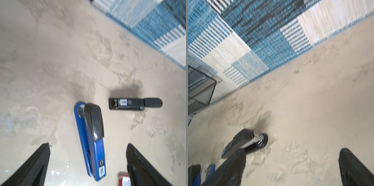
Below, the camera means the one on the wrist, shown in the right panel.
Input: Are my fingertips within 0.53 metres of the black stapler at (244,142)? Answer yes or no.
Output: yes
